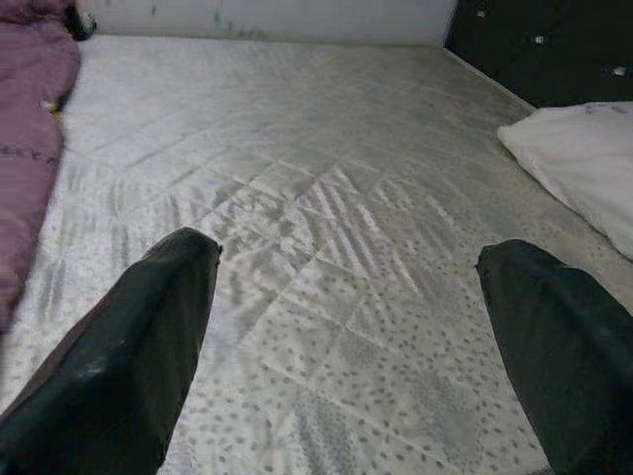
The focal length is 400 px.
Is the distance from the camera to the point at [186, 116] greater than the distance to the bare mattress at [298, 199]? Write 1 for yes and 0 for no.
1
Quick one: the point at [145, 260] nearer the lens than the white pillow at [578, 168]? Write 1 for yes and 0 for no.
1
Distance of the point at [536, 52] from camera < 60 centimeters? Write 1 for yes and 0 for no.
0
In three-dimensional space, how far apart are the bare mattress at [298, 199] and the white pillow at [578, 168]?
approx. 555 millimeters
